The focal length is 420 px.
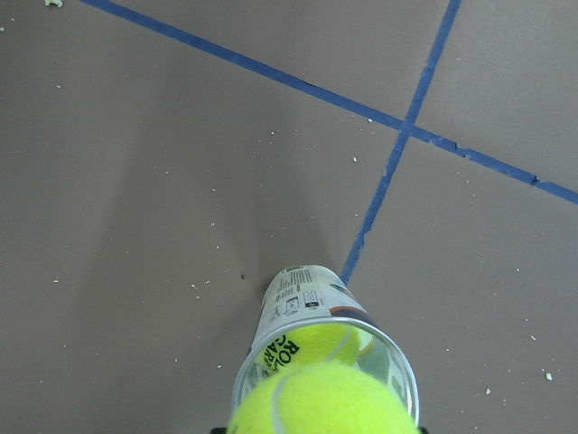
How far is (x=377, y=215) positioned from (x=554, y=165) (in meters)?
0.166

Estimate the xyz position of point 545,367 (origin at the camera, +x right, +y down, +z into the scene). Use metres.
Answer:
(0.234, 0.136, 0.382)

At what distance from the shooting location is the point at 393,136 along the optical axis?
1.237 ft

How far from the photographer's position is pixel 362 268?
380 mm

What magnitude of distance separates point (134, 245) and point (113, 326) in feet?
0.253

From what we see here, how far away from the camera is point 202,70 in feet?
1.237

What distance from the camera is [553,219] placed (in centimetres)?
37.9

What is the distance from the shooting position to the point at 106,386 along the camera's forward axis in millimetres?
385

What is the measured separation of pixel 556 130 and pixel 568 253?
11.2 centimetres

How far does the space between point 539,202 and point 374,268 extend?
0.160 metres

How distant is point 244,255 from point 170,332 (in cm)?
9.8

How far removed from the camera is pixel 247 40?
1.235 feet

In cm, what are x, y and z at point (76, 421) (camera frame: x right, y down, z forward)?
(-19.7, 18.8, 38.6)

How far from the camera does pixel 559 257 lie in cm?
37.9

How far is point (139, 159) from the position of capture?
379 mm

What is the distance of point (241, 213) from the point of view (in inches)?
14.94

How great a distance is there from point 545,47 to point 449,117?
0.353ft

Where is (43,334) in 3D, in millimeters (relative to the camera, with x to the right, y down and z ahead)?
(-225, 106, 383)
